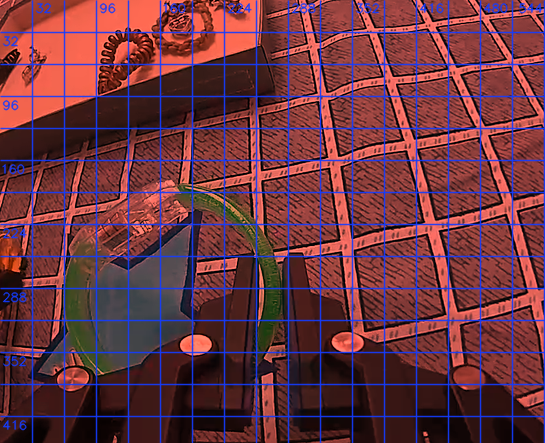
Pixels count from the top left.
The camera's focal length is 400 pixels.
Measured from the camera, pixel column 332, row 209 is 183 mm away.
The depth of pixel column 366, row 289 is 162 mm.
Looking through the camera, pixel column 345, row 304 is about 162 mm away.
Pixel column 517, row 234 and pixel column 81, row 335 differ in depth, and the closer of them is pixel column 81, row 335.
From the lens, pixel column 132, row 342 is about 178 mm away.
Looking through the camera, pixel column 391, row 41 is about 214 mm away.
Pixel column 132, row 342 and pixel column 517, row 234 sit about 183 mm from each other.
